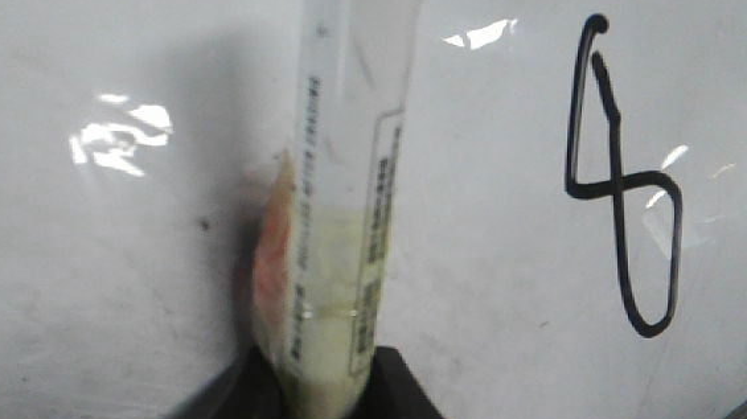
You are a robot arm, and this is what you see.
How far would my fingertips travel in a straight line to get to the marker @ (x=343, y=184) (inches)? Close to 1.8 in.
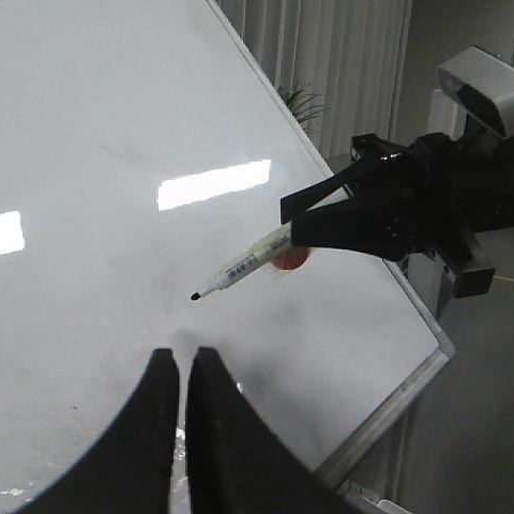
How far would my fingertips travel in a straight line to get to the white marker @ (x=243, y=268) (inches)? Close to 9.9 in.
